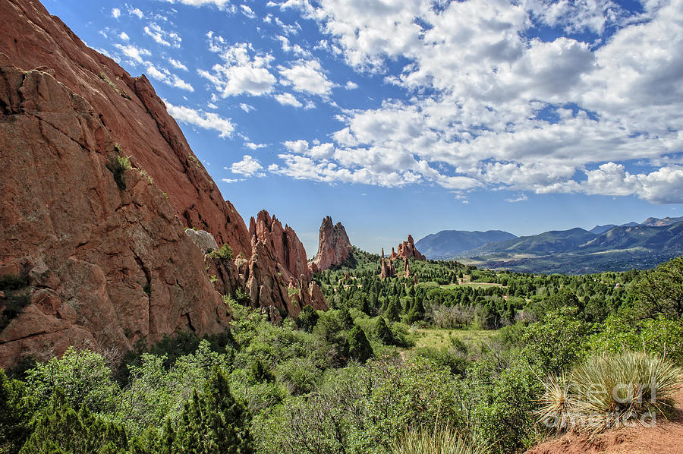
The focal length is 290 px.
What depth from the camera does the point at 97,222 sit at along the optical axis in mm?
19594

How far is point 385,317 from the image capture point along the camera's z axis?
213 feet

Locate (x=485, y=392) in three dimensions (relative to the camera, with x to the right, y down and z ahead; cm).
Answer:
(636, 729, 1267)

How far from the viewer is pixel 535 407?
1076cm

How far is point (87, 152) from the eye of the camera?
19766mm

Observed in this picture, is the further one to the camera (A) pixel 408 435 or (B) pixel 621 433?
(A) pixel 408 435

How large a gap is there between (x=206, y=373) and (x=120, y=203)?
46.3ft

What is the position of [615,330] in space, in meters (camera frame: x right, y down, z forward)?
(12.50, 4.73, 13.10)

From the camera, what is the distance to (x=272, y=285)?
148 ft

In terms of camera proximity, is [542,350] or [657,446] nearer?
[657,446]

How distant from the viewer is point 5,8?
955 inches

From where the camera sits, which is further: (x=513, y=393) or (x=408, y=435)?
(x=513, y=393)

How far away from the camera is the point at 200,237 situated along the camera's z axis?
39188 millimetres

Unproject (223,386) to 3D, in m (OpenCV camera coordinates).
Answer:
(-4.83, 6.53, 11.73)

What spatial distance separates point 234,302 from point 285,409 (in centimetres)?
2296

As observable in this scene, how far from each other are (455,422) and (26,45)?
141ft

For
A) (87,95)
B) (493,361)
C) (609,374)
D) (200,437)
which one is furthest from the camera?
(87,95)

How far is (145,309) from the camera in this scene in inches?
847

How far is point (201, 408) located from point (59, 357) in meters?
9.62

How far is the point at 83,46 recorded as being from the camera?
40344 mm

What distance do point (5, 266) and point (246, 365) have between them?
1748 centimetres

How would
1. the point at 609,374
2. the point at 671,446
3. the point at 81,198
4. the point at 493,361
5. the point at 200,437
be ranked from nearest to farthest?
1. the point at 671,446
2. the point at 609,374
3. the point at 200,437
4. the point at 81,198
5. the point at 493,361

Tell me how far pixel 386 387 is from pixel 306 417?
15.2ft
